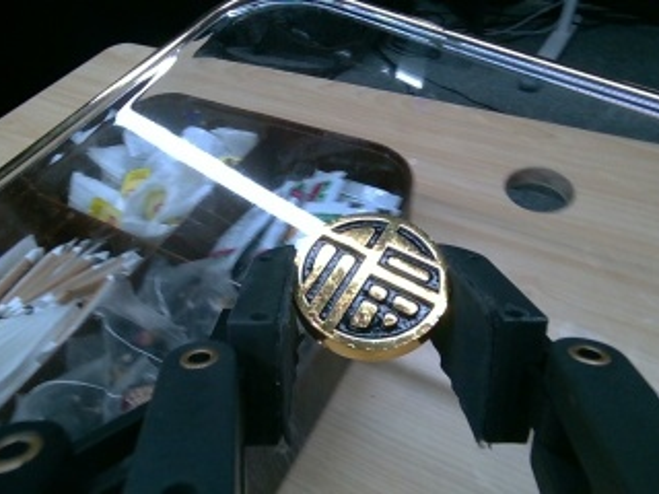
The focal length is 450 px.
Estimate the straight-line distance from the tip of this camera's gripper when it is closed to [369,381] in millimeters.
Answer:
163

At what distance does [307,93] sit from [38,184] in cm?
25.9

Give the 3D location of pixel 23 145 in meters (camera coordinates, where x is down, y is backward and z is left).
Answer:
(-0.105, -0.453, 0.313)

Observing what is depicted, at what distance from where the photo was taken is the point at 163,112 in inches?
14.57

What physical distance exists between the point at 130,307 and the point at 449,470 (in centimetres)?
18.6

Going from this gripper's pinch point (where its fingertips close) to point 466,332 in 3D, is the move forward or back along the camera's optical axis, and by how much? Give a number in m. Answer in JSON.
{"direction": "back", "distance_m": 0.034}

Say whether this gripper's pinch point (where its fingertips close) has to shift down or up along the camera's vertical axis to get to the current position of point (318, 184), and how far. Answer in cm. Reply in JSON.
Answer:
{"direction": "up", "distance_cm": 4.9}

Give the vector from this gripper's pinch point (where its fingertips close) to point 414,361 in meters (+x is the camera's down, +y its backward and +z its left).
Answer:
(0.061, -0.151, -0.042)

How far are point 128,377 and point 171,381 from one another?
0.184m

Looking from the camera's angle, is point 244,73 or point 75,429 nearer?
point 75,429

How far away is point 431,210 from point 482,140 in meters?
0.095

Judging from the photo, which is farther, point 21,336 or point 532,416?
point 21,336

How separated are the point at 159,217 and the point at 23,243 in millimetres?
93

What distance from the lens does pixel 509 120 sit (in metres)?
0.395

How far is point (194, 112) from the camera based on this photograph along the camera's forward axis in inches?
14.27

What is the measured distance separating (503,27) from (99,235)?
1.877 meters

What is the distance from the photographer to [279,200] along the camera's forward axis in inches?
11.57

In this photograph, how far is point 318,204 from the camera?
288 mm

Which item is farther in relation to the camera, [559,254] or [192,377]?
[559,254]

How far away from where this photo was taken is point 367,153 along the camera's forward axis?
0.299 metres

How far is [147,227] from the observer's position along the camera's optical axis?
11.37 inches

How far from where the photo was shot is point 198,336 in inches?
9.21

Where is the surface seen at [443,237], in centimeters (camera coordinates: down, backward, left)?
(-0.7, -32.0, -8.1)

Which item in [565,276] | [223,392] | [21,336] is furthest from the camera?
[565,276]

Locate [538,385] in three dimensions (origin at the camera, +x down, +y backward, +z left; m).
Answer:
(0.022, -0.070, -0.033)

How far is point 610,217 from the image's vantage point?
0.317 meters

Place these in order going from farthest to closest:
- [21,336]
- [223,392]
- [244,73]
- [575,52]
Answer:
[575,52] → [244,73] → [21,336] → [223,392]
